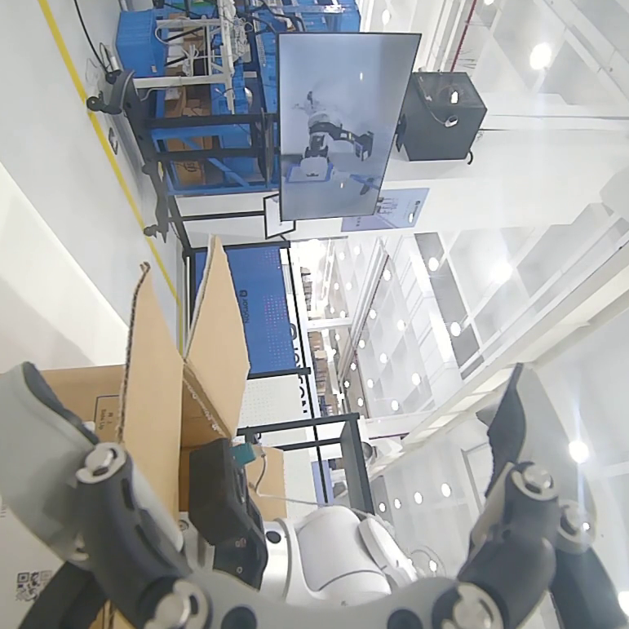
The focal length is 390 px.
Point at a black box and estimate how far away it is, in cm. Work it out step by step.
Location: (441, 117)
Opposite edges: (441, 72), (441, 160)
Size in pixels = 160 - 72 = 88 px
Real size ≈ 76.6 cm
Depth = focal length · real size / size in pixels = 390 · 76.6 / 88 = 339.5 cm
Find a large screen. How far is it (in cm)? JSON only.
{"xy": [335, 127], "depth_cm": 265.8}
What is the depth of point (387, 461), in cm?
641.3
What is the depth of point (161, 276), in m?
3.137
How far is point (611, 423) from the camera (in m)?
4.293
